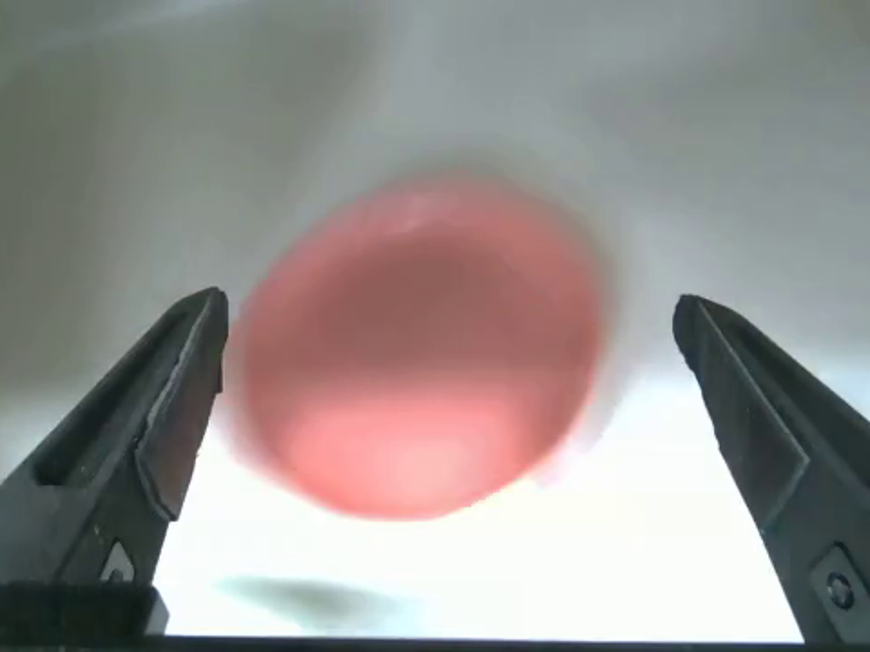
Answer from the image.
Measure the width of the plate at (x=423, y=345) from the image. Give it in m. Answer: ~0.193 meters
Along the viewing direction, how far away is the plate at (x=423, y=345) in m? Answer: ~0.295 meters
